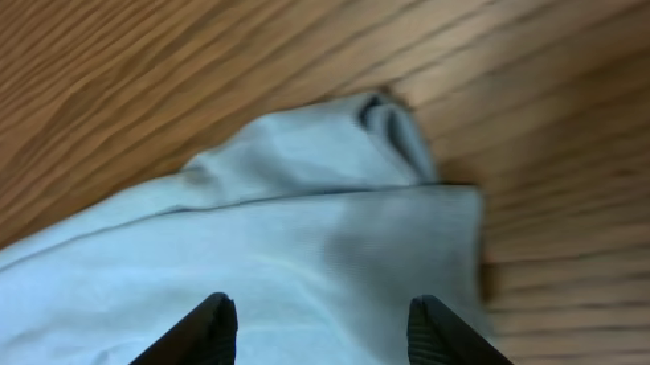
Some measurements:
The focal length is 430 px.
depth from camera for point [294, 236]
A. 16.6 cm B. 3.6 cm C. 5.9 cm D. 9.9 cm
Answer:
A. 16.6 cm
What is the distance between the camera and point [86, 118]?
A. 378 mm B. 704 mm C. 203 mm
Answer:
C. 203 mm
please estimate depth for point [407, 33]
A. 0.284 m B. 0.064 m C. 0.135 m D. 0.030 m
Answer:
C. 0.135 m
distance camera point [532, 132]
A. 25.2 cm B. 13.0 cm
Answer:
B. 13.0 cm
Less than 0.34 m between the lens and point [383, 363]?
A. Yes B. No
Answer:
A. Yes
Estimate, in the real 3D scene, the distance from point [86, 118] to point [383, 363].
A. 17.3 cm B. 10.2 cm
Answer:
A. 17.3 cm
